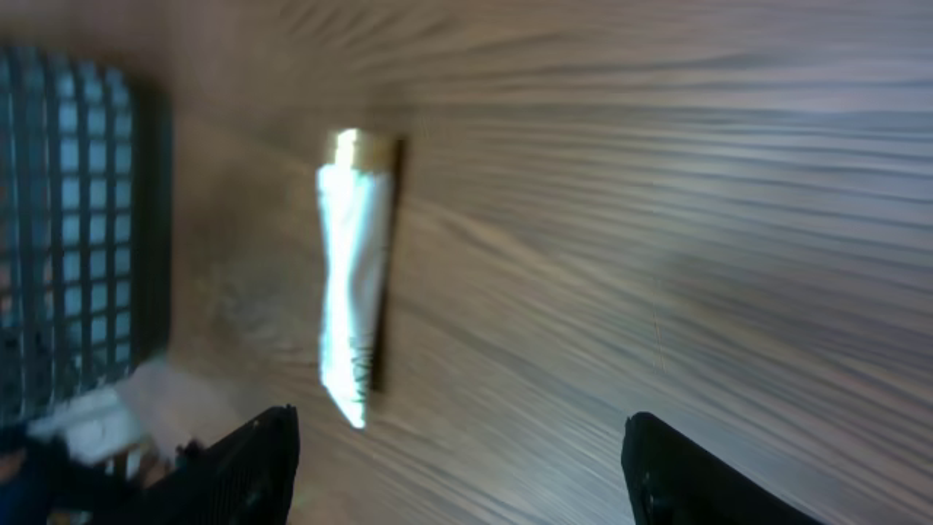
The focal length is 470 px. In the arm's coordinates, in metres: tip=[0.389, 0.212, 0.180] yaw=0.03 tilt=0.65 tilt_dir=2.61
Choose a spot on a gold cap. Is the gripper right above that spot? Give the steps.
Gold cap: pixel (360, 150)
Going straight down, the gripper lands at: (651, 299)
Offset right in the image ≈ -0.177 m
Offset up in the image ≈ 0.084 m
Image right, in the arm's axes = (cos(yaw), sin(yaw)) = (cos(0.03), sin(0.03)) = (1.000, 0.030)
Image up, in the arm's axes = (-sin(yaw), cos(yaw)) = (-0.030, 1.000)
Move = offset right × image right + offset up × image up = -0.177 × (1.000, 0.030) + 0.084 × (-0.030, 1.000) = (-0.180, 0.079) m
Goal = tip + move = (0.389, 0.212) + (-0.180, 0.079) = (0.209, 0.291) m
Length of the move = √((-0.180)² + 0.079²) = 0.197 m
Lined up (within 0.02 m)? 0.197 ≥ 0.02, so no
